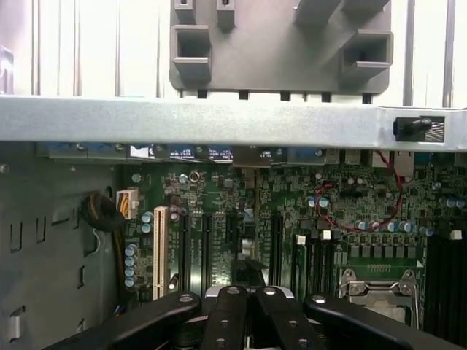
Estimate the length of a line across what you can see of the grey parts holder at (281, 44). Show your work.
Physical size ~ 18.1 cm
Edges: (170, 47), (392, 47)
Size in pixels = 392 - 170 = 222 px
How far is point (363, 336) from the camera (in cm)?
8.6
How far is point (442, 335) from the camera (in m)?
0.261
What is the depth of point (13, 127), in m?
0.105
